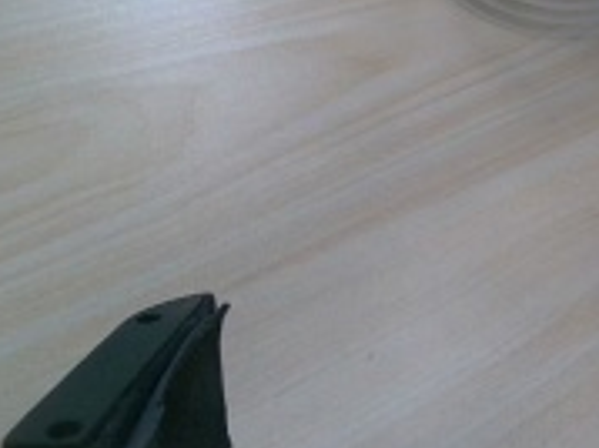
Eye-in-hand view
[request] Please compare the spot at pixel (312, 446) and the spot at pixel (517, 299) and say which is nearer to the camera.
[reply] the spot at pixel (312, 446)
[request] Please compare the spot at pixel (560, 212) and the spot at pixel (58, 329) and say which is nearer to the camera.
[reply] the spot at pixel (58, 329)
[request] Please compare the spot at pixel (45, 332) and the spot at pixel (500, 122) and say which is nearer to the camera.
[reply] the spot at pixel (45, 332)
